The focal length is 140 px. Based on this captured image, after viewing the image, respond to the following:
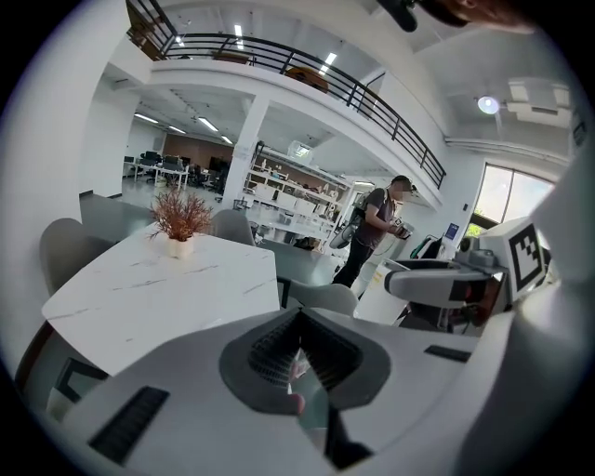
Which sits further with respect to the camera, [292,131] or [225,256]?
[292,131]

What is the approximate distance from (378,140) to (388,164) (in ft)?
1.775

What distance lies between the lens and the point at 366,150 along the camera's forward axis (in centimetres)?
232.3

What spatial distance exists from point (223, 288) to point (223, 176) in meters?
6.202

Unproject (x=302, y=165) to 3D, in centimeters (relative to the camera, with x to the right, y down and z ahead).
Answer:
(8.2, -127.6, 226.2)

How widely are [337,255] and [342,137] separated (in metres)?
2.753

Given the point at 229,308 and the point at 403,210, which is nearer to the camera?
the point at 229,308

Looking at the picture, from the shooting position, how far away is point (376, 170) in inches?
140.57

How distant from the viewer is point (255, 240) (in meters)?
2.426

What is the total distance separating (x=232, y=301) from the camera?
0.393 metres

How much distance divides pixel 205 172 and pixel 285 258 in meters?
5.444

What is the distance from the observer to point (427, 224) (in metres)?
3.606

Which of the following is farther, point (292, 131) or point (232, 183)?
point (292, 131)

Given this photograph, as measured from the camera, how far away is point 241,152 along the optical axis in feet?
6.306

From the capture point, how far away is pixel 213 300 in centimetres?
36.4

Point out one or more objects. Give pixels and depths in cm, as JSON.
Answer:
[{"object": "bystander", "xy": [374, 229], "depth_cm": 139.5}]

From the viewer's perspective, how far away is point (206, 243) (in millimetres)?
612

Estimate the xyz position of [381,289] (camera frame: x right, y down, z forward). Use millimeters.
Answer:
(88, 54, 131)
